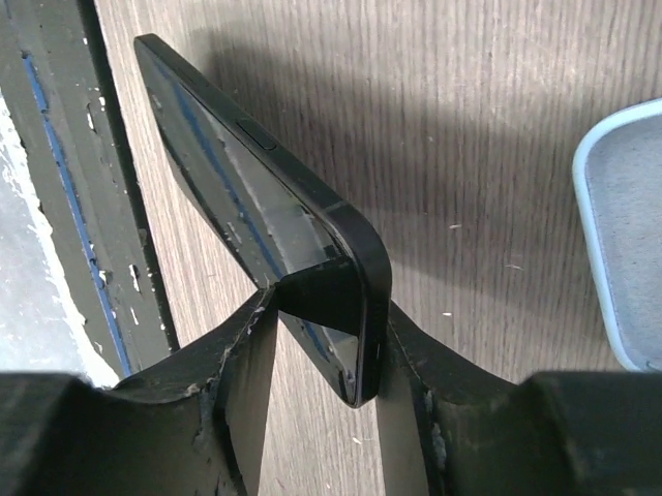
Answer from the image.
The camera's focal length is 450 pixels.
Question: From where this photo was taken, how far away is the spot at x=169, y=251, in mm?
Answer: 250 mm from the camera.

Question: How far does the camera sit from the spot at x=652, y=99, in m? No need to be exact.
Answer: Depth: 0.11 m.

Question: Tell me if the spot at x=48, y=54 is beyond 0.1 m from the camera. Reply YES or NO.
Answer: YES

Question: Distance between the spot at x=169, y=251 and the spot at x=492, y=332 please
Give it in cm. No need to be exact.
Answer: Roughly 18 cm.

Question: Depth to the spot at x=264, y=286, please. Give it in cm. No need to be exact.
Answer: Maybe 15 cm.

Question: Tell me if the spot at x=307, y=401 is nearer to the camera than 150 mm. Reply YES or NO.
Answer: NO

